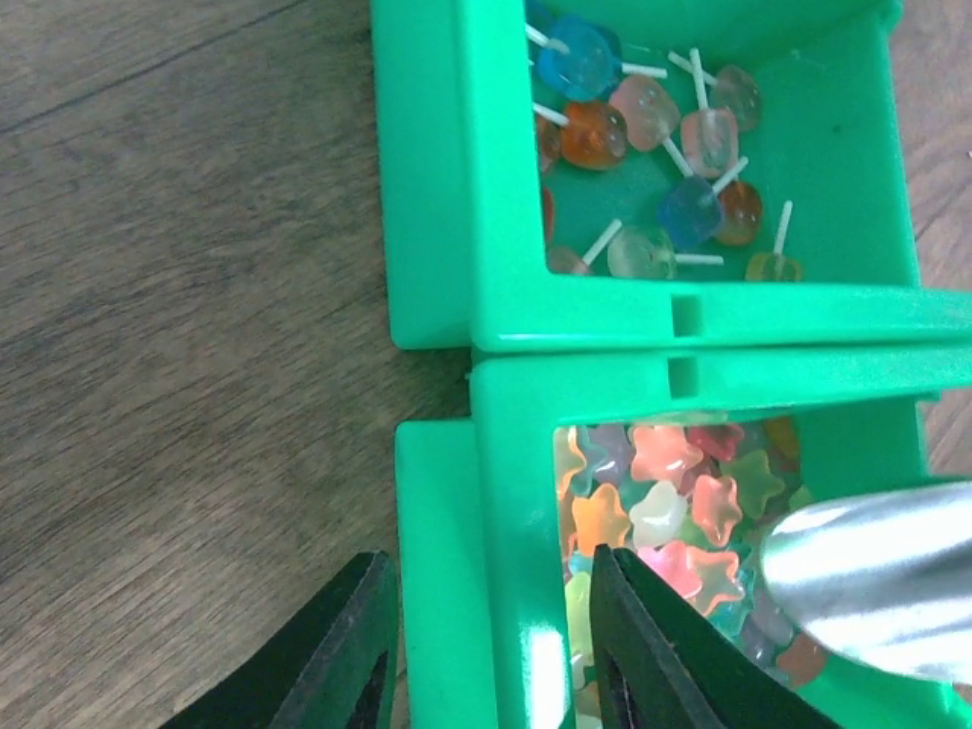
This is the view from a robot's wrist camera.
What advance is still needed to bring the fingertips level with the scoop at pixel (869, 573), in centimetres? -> 4.7 centimetres along the approach axis.
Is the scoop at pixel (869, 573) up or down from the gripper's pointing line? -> In the gripper's own frame, the vertical direction toward the scoop at pixel (869, 573) is down.
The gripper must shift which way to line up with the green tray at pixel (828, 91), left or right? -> Right, I think.
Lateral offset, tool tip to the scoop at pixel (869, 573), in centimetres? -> 9.9 centimetres to the right, roughly.
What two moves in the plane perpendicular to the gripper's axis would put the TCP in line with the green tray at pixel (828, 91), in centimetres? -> Move the gripper 11.1 centimetres to the right and 7.3 centimetres up.
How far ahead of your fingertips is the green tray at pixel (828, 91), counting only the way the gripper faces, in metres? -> About 0.145 metres.
